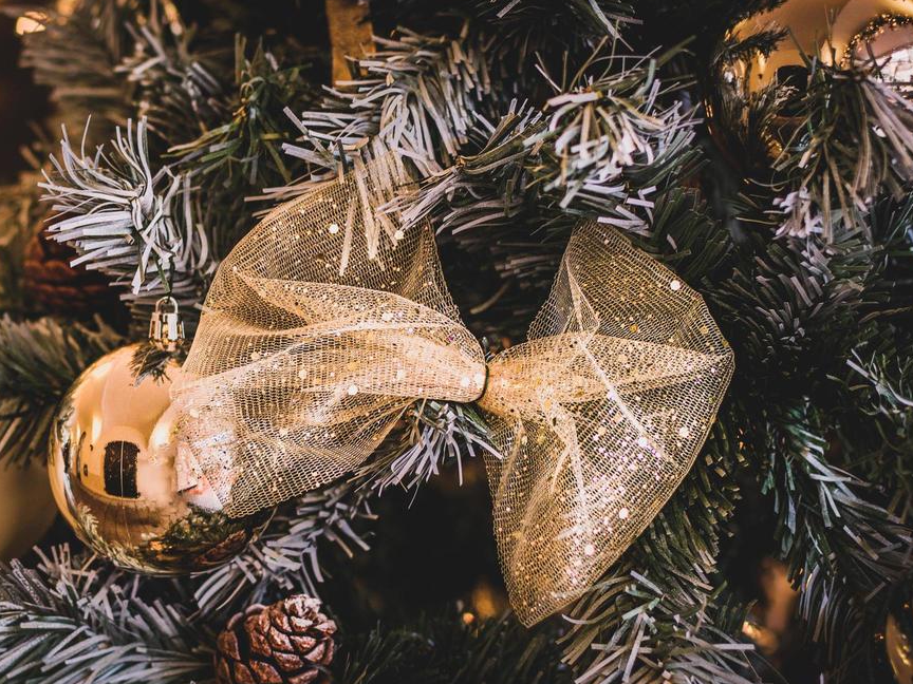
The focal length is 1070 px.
I need the actual distance from the gold bauble ornament at (140, 475) to the gold mesh ribbon bow at (407, 343), not the on-screen one.
3.6 inches

What's the grasp width for the gold bauble ornament at (140, 475)?
2.8 inches

Is the gold mesh ribbon bow small enough across to fit a 3.3 inches opening?
no

From where this photo was taken, how far away is the gold bauble ornament at (140, 475)?
13.1 inches

